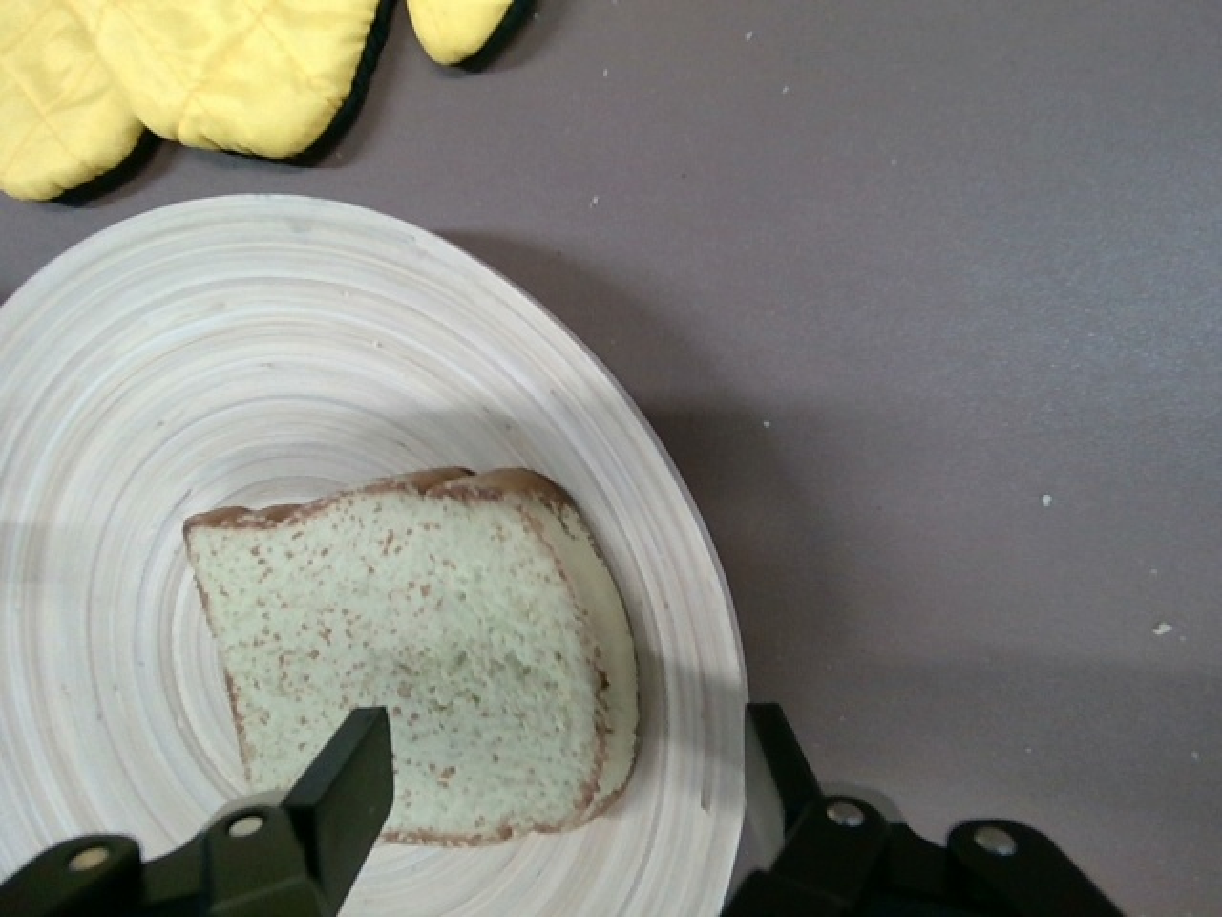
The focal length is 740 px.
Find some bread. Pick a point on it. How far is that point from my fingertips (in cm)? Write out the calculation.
Where the fingertips would meet: at (566, 730), depth: about 16.4 cm
Bread: at (447, 597), depth: about 19.2 cm
Ahead = object depth - fingertip depth = 19.2 - 16.4 = 2.8 cm
Right of the fingertips: about -3.3 cm
Down from the fingertips: about -2.5 cm
Distance = sqrt(ahead^2 + right^2 + down^2) = sqrt(2.8^2 + (-3.3)^2 + (-2.5)^2) = 5.0 cm
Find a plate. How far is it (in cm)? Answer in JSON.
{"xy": [252, 348], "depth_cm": 23.6}
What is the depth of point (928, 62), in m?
0.194
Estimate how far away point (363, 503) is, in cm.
19.9
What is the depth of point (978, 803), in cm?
20.6
